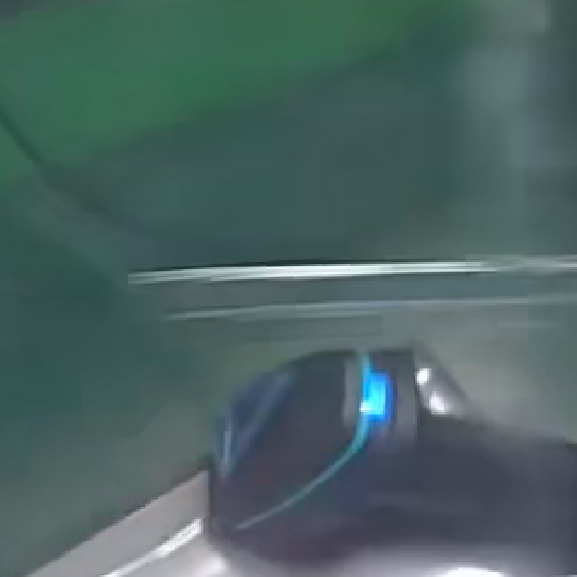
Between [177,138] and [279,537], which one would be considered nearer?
[279,537]

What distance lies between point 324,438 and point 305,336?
176mm

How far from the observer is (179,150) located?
1.816ft

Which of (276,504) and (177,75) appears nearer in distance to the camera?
(276,504)

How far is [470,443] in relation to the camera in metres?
0.436

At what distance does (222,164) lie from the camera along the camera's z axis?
557 millimetres

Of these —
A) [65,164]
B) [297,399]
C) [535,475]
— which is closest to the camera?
[297,399]

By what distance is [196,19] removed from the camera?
1.800 feet

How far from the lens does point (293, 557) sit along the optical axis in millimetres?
441

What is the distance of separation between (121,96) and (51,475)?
0.199 m

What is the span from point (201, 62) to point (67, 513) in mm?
244

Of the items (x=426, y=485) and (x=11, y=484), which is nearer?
(x=426, y=485)

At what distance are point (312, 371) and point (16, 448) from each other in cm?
22.3

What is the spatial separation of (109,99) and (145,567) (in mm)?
236

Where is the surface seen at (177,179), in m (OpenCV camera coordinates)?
(-0.057, -0.056, 0.555)

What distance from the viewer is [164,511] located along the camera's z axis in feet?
1.504

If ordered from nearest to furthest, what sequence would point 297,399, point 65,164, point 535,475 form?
1. point 297,399
2. point 535,475
3. point 65,164

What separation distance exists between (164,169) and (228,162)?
0.110ft

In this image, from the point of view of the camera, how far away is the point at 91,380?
21.97 inches

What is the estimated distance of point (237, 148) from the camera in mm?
557

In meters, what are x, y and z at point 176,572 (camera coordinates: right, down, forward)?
(-0.046, 0.117, 0.438)

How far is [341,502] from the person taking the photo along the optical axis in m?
0.442

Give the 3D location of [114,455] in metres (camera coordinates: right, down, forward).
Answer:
(-0.092, 0.089, 0.566)
